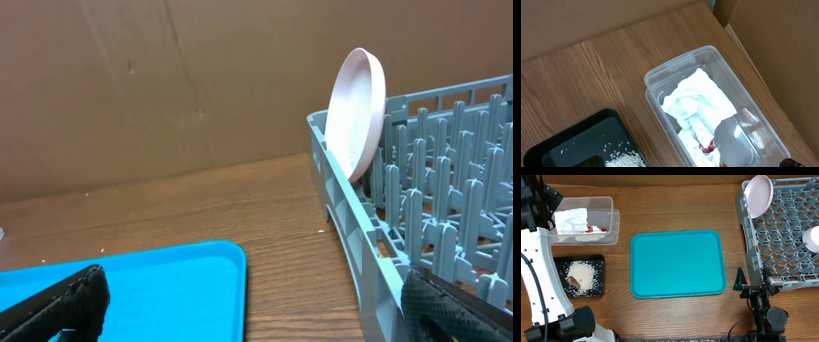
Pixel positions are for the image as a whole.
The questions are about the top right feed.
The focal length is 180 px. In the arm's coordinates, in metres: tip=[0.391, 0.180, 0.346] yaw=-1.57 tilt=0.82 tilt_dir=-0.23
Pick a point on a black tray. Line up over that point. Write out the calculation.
Black tray: pixel (574, 146)
Spot straight below the gripper: (656, 164)
Error right in the picture ≈ -0.177 m
Error up in the picture ≈ 0.036 m
Picture right, in the arm's axes = (cos(yaw), sin(yaw)) = (cos(-1.57), sin(-1.57)) = (0.001, -1.000)
Picture up, in the arm's axes = (-sin(yaw), cos(yaw)) = (1.000, 0.001)
Move = error right · picture right + error up · picture up = -0.177 · (0.001, -1.000) + 0.036 · (1.000, 0.001) = (0.036, 0.177) m
Goal = tip + move = (0.391, 0.180) + (0.036, 0.177) = (0.427, 0.357) m
Distance to move = √(0.036² + 0.177²) = 0.181 m
Lined up already (within 0.02 m)? 0.181 ≥ 0.02, so no
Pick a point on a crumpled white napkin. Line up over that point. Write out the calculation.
Crumpled white napkin: pixel (696, 104)
Spot straight below the gripper: (656, 164)
Error right in the picture ≈ 0.083 m
Error up in the picture ≈ 0.143 m
Picture right, in the arm's axes = (cos(yaw), sin(yaw)) = (cos(-1.57), sin(-1.57)) = (0.001, -1.000)
Picture up, in the arm's axes = (-sin(yaw), cos(yaw)) = (1.000, 0.001)
Move = error right · picture right + error up · picture up = 0.083 · (0.001, -1.000) + 0.143 · (1.000, 0.001) = (0.143, -0.083) m
Goal = tip + move = (0.391, 0.180) + (0.143, -0.083) = (0.534, 0.097) m
Distance to move = √(0.143² + (-0.083)²) = 0.165 m
Lined up already (within 0.02 m)? 0.165 ≥ 0.02, so no
